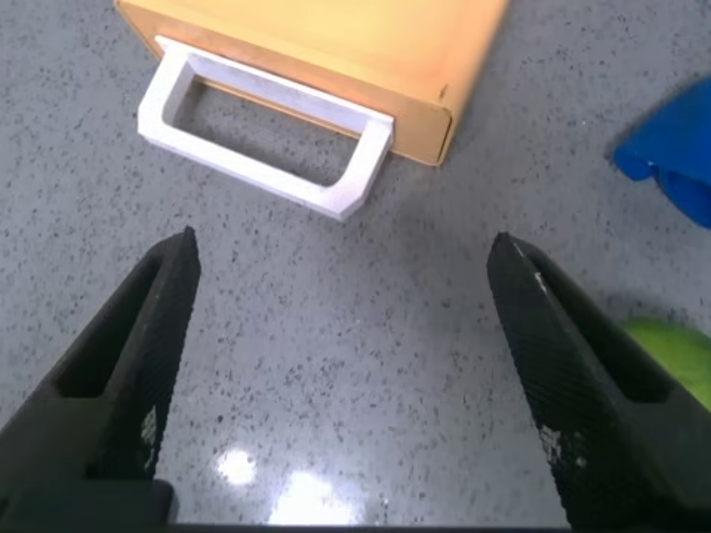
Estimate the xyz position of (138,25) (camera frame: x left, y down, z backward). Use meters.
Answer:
(0.126, -0.140, -0.269)

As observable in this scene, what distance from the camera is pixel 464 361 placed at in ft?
0.93

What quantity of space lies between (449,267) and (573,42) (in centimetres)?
16.3

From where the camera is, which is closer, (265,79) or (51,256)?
(265,79)

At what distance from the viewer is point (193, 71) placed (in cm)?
29.0

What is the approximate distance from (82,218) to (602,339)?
0.32 metres

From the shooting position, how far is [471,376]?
0.28 m

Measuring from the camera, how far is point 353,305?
0.29m

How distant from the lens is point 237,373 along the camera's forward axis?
290mm

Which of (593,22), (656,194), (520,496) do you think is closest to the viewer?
(520,496)

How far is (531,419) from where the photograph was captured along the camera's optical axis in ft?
0.91

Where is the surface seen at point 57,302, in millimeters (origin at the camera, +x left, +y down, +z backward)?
(200, 24, -303)

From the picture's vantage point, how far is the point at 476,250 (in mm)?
295

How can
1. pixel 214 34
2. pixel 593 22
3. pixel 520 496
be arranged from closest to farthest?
1. pixel 214 34
2. pixel 520 496
3. pixel 593 22

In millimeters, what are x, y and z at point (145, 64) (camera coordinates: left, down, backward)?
(149, -144, -329)

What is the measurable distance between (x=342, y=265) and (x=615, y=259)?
0.16 metres

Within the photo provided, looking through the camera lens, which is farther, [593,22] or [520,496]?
[593,22]

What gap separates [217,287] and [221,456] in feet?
0.34

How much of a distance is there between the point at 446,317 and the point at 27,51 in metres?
0.36

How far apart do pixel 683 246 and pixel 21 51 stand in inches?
18.25

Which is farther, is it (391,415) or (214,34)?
(391,415)

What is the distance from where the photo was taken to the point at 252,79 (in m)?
0.27

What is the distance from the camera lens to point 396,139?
11.10 inches
